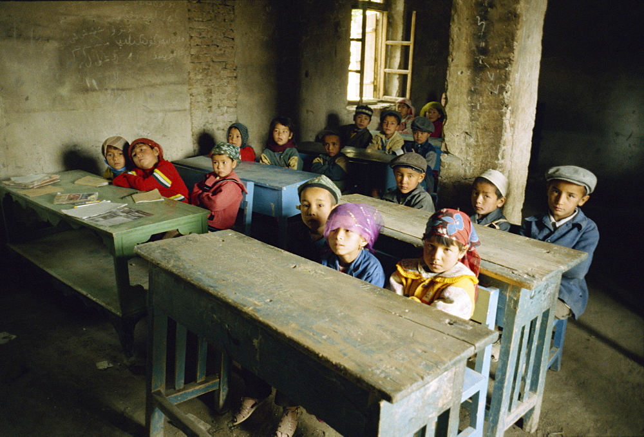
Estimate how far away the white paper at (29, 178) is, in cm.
410.2
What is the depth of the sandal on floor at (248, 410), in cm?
260.9
